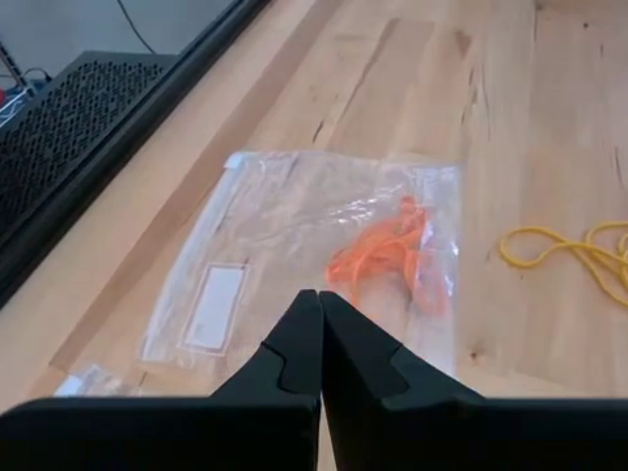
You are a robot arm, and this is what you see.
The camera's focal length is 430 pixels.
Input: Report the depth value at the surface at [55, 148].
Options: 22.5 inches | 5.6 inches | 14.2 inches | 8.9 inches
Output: 22.5 inches
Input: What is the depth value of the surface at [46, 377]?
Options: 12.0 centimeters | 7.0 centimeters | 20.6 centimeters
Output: 20.6 centimeters
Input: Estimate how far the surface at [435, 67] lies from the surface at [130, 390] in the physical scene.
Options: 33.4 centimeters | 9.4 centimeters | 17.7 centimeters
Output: 33.4 centimeters
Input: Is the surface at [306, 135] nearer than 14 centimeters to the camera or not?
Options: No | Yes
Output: No
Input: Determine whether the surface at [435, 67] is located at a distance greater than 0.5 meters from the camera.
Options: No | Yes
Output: No
